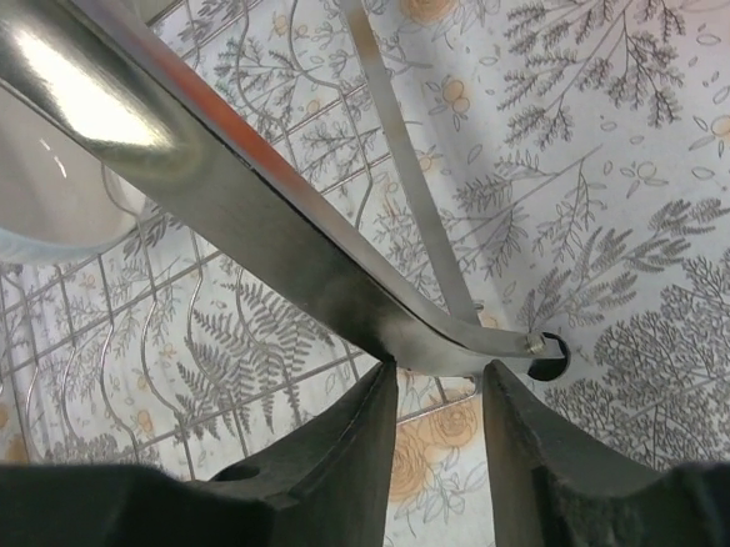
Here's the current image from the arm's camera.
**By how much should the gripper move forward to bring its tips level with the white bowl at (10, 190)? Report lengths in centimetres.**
14.9 centimetres or so.

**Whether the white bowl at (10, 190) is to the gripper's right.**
no

